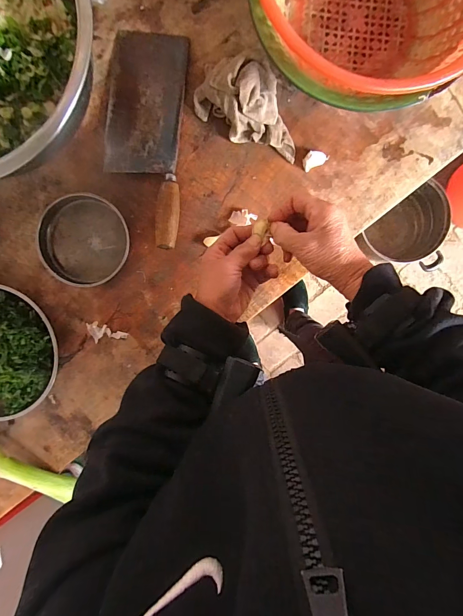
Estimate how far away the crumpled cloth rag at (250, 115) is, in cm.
42.2
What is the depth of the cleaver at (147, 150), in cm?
43.9
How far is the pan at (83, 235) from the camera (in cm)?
45.7
